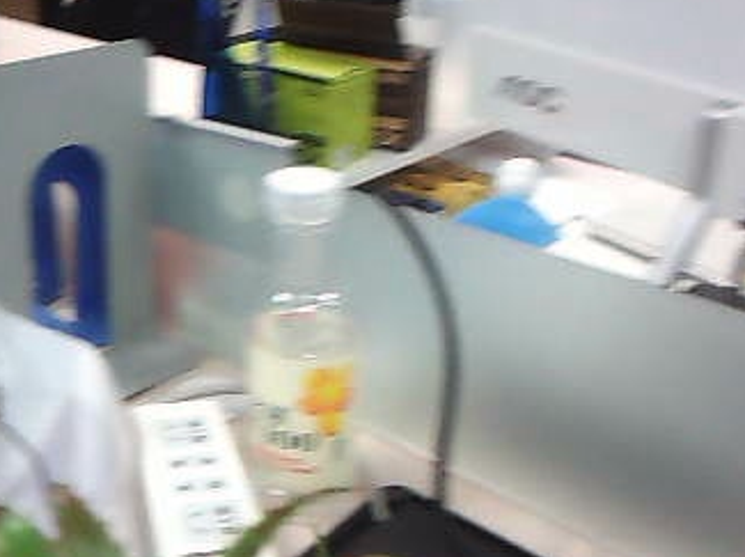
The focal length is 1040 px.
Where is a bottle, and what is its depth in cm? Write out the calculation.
Pixel: (301, 347)
Edges: (300, 168), (300, 493)
Apparent size = 493 - 168 = 325 px
Physical size ≈ 18.3 cm
Depth = focal length × physical size / apparent size = 1040 × 18.3 / 325 = 58.6 cm
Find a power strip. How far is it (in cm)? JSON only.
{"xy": [198, 493], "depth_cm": 55.7}
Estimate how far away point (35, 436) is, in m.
0.579
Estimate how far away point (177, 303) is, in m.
0.781
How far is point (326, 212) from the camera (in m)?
0.547
